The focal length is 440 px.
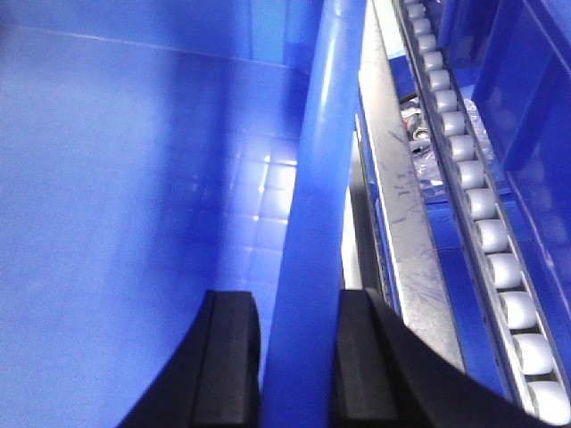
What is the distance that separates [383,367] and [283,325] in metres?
0.02

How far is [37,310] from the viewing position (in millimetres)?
259

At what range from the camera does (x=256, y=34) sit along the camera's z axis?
32.0cm

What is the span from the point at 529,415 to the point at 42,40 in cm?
39.0

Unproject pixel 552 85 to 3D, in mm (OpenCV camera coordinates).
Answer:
(196, -84, 320)

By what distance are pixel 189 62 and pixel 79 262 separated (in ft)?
0.56

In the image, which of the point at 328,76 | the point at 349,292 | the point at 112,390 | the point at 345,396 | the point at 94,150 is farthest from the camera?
the point at 94,150

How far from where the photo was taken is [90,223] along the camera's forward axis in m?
0.28

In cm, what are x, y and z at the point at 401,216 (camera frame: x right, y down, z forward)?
(9.6, 1.4, 35.6)

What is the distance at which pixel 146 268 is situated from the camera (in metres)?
0.27

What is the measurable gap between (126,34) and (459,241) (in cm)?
33.6

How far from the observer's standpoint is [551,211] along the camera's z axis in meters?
0.34

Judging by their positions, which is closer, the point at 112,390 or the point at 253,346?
the point at 253,346

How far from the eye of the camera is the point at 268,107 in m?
0.33

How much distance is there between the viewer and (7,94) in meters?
0.31

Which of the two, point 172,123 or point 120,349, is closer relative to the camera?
point 120,349

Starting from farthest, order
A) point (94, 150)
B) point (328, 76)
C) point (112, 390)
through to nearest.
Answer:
point (94, 150), point (112, 390), point (328, 76)

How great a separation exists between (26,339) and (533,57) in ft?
1.30

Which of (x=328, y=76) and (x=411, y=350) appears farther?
(x=328, y=76)

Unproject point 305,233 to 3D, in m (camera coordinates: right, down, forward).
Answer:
(0.006, 0.009, 0.113)

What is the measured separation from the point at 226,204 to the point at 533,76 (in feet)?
0.84

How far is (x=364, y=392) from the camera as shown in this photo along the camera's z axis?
0.258 feet

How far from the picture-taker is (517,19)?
1.173 ft
